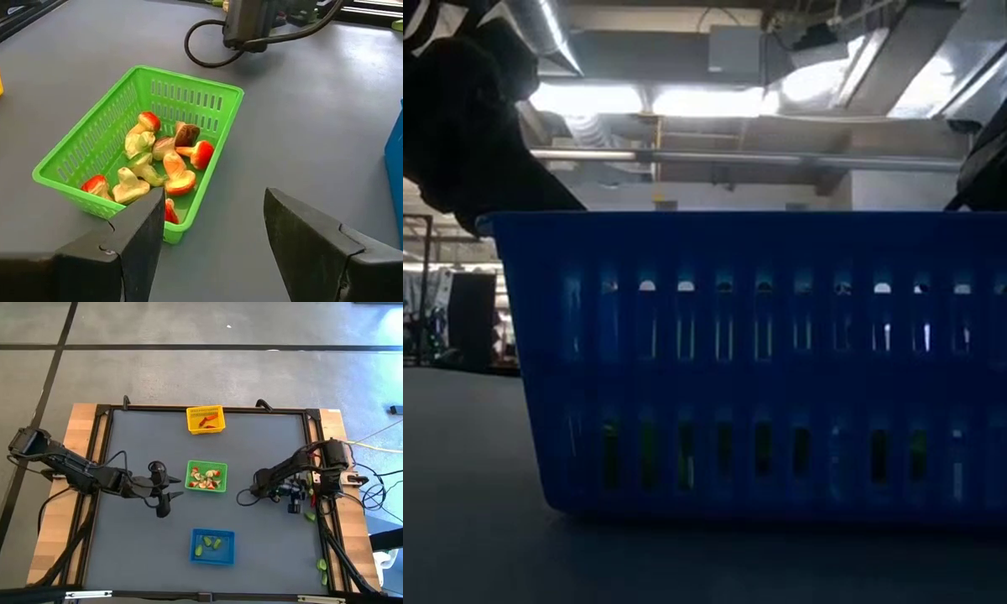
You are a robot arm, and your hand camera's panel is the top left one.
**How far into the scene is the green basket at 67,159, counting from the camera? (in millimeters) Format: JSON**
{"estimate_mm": 204}

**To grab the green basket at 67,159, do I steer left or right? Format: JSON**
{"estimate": "left"}

